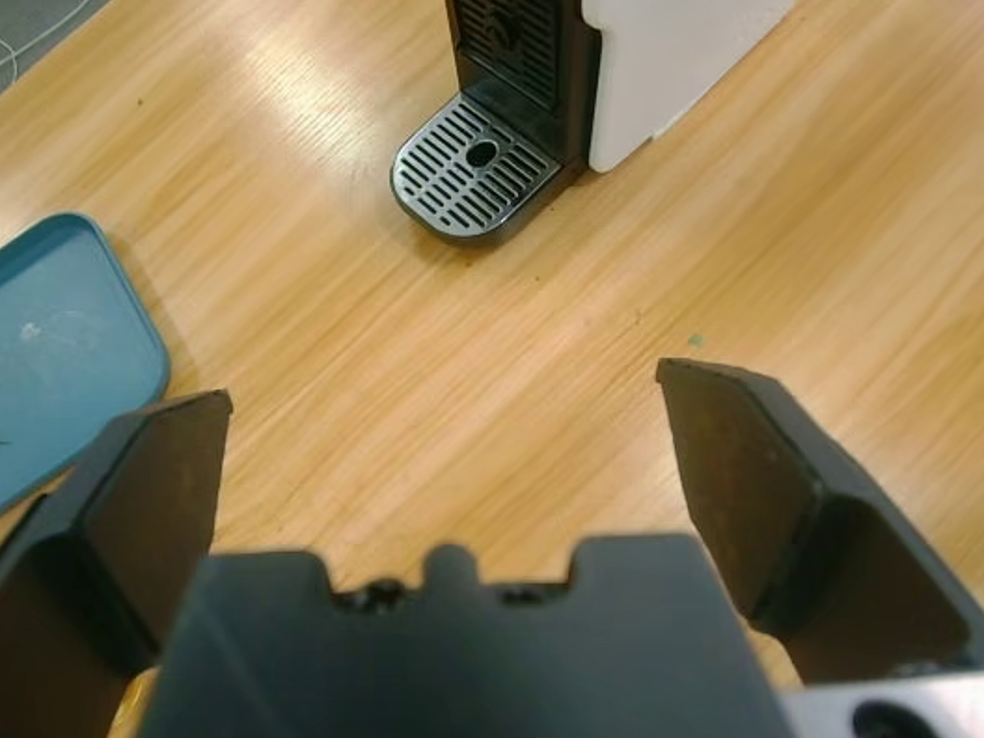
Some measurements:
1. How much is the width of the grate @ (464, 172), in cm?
The grate @ (464, 172): about 8 cm.
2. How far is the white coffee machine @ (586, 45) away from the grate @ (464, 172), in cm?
9 cm or so.
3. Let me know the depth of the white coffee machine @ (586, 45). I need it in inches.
9 in from the camera.
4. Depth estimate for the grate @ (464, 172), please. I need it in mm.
The depth is 318 mm.
